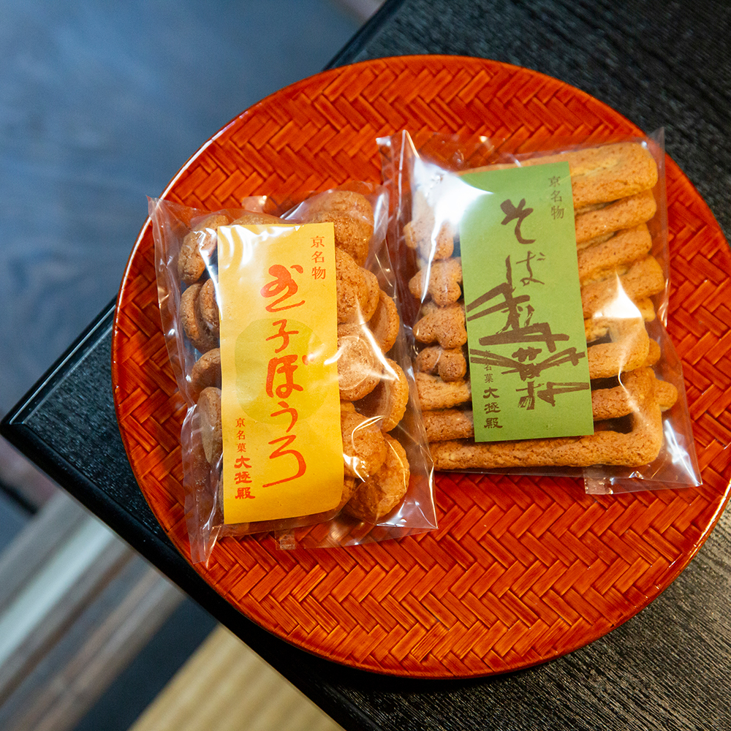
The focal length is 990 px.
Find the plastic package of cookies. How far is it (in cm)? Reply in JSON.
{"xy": [292, 373], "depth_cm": 44.1}
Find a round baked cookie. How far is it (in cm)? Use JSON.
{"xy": [381, 487], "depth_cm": 45.6}
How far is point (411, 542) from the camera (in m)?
0.48
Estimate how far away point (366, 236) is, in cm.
47.3
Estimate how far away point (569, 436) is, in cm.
46.6
